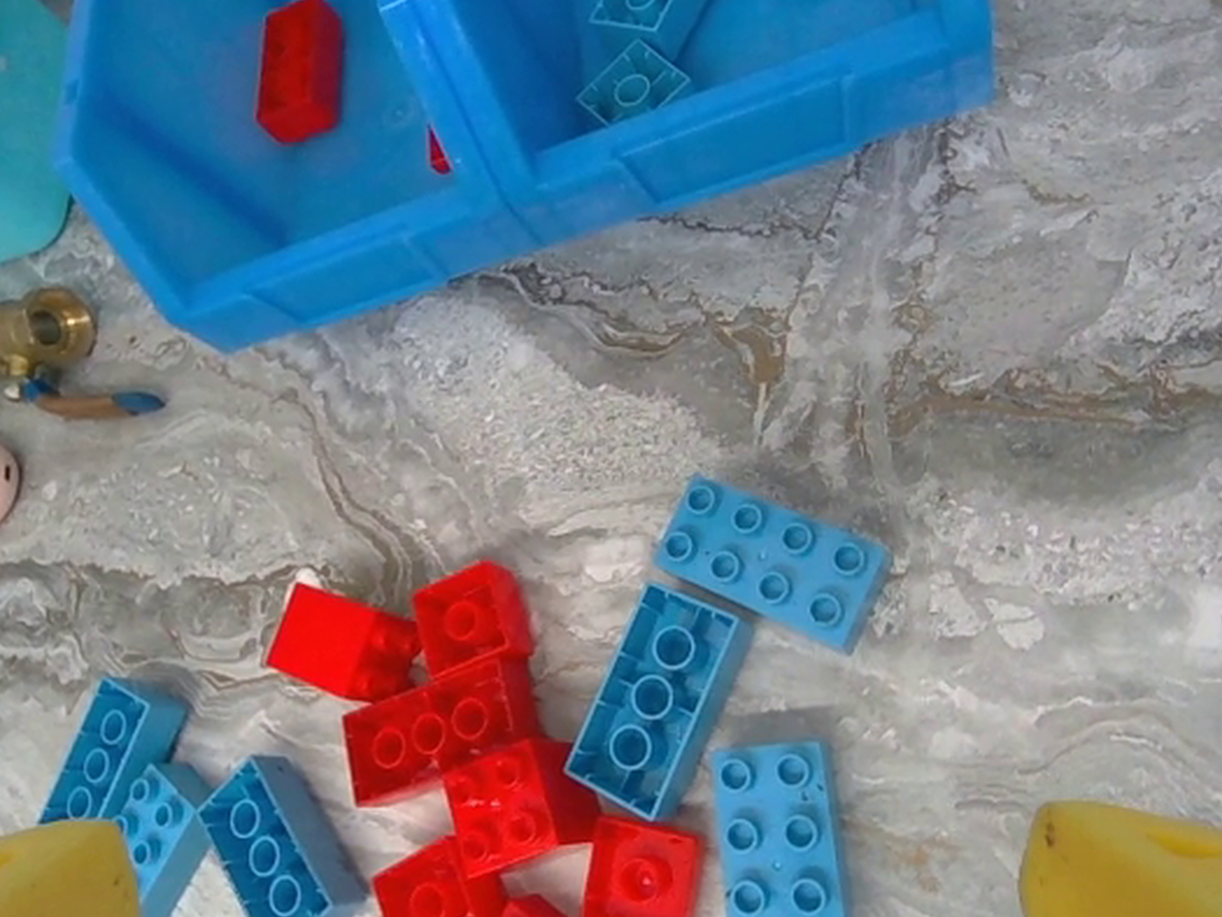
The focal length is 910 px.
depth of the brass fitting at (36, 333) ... 439 mm
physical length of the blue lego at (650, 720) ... 65 mm
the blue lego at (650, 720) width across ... 35 mm
